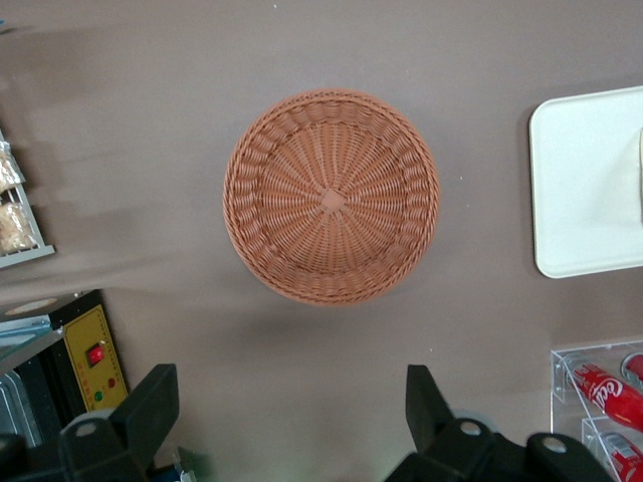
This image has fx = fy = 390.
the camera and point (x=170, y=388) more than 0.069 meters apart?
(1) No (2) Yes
2
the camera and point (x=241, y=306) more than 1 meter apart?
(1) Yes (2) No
2
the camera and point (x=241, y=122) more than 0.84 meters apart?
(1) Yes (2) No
2
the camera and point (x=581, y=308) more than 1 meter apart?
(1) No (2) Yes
1
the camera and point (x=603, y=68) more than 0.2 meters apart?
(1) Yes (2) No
1
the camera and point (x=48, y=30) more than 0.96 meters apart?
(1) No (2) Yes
1
